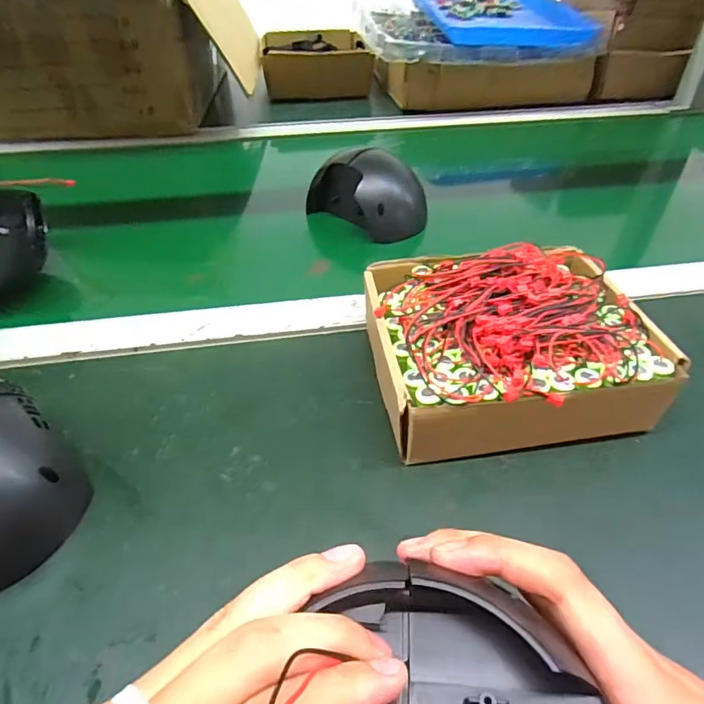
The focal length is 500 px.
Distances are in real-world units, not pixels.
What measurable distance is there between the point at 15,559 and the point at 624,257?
1.022m

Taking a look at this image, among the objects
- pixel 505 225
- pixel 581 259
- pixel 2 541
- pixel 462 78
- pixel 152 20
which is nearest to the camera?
pixel 2 541

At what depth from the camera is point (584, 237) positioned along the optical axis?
3.130 feet

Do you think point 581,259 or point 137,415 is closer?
point 137,415

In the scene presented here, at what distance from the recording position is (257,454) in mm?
305

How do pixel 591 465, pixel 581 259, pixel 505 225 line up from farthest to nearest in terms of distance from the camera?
pixel 505 225 > pixel 581 259 > pixel 591 465

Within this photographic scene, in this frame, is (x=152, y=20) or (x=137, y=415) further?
(x=152, y=20)

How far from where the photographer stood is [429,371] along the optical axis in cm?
28.1

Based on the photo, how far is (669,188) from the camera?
866 mm

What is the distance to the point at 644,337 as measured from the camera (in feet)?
0.975

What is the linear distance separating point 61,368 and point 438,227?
78.0 cm

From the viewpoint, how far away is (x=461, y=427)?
0.274 m

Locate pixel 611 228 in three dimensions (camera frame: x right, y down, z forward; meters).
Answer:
(0.487, -0.231, 0.933)

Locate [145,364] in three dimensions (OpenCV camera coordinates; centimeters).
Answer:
(-15.3, 1.0, 37.0)

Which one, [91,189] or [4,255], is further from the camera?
[91,189]

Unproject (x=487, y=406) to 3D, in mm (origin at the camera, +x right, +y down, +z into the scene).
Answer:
(73, 29, 267)

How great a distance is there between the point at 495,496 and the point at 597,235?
2.708 feet

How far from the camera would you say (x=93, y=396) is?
13.51 inches

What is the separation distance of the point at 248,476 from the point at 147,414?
89 mm

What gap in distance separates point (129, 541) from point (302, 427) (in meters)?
0.116

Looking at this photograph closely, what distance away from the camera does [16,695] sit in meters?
0.217

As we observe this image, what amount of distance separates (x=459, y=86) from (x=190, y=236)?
0.518 m

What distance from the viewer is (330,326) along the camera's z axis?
0.395 metres
